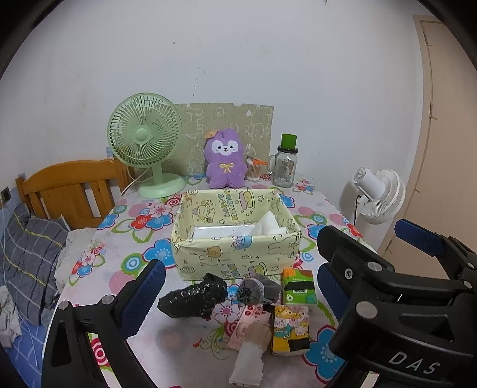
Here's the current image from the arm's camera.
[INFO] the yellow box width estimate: 19 centimetres
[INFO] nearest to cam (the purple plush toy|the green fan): the green fan
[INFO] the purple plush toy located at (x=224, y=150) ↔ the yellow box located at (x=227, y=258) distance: 42 centimetres
